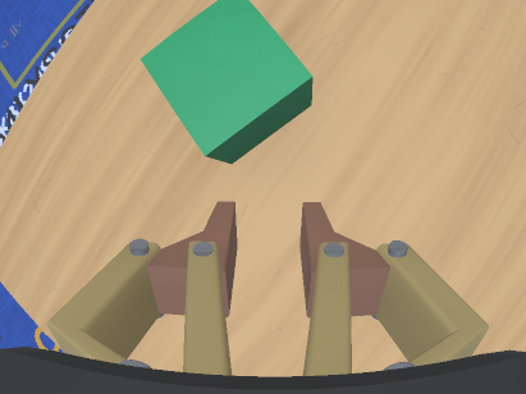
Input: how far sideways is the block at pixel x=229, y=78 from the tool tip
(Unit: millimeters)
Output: 13 mm left, more or less.
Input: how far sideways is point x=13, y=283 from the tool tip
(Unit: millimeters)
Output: 147 mm left, more or less.
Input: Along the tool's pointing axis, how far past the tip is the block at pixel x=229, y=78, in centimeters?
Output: Around 3.3 cm to go.
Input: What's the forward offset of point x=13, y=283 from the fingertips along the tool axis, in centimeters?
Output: It's 3.4 cm.
